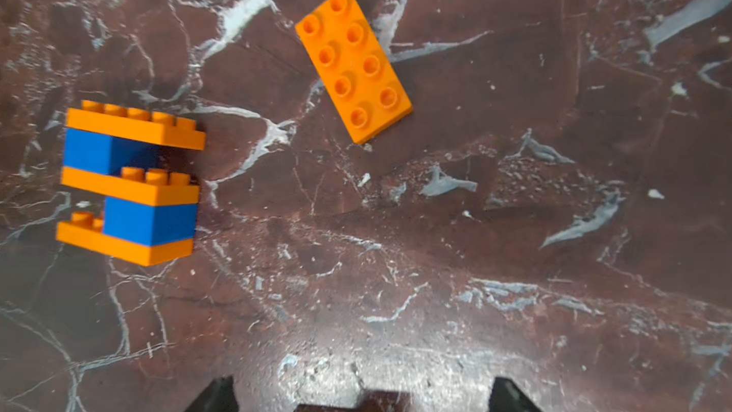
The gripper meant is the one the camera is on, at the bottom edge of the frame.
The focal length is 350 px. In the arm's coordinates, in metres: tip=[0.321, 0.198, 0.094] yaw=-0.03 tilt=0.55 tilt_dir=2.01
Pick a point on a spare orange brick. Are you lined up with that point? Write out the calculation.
Spare orange brick: at (353, 64)
Where the gripper would land: (403, 310)
Gap right in the picture ≈ -0.022 m
Gap up in the picture ≈ 0.112 m
Picture right, in the arm's axes = (cos(yaw), sin(yaw)) = (cos(-0.03), sin(-0.03)) = (1.000, -0.030)
Picture up, in the arm's axes = (-sin(yaw), cos(yaw)) = (0.030, 1.000)
Move = gap right × picture right + gap up × picture up = -0.022 × (1.000, -0.030) + 0.112 × (0.030, 1.000) = (-0.019, 0.113) m
Goal = tip + move = (0.321, 0.198) + (-0.019, 0.113) = (0.302, 0.311) m
Length of the move = √((-0.019)² + 0.113²) = 0.115 m
Lined up (within 0.02 m)? 0.115 ≥ 0.02, so no
